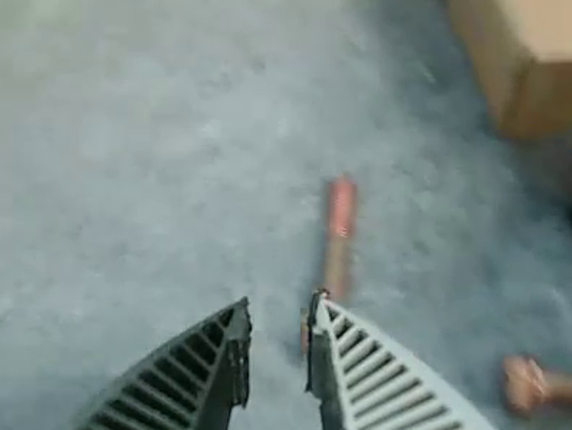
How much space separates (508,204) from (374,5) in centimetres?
11.8

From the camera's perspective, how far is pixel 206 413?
4.01 inches

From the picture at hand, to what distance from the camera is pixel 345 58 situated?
0.285m

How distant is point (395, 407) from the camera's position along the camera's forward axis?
95mm

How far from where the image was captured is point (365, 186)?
0.252 meters

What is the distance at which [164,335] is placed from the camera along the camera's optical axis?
0.239 meters

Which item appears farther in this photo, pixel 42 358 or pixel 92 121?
pixel 92 121

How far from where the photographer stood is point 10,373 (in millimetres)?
244

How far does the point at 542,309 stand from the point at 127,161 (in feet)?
0.578

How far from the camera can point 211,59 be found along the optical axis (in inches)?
11.85

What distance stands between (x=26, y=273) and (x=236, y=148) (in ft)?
0.325

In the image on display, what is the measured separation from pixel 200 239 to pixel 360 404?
166 mm

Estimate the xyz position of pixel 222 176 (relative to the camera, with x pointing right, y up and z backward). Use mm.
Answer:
(-26, 16, -268)

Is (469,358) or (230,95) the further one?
(230,95)

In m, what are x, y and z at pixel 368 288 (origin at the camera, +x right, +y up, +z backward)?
(0.030, -0.026, -0.232)

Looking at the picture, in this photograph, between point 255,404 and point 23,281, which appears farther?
point 23,281

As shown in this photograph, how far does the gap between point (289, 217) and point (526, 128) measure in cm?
9.4

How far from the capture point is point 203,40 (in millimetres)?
308

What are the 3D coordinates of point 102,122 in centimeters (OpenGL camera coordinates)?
(-8.3, 4.2, -29.5)

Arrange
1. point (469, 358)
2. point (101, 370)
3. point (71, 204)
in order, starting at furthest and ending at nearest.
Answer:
point (71, 204) → point (101, 370) → point (469, 358)

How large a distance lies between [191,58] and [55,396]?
15.9 centimetres

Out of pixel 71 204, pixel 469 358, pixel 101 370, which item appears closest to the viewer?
pixel 469 358

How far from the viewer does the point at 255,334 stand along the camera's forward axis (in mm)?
232
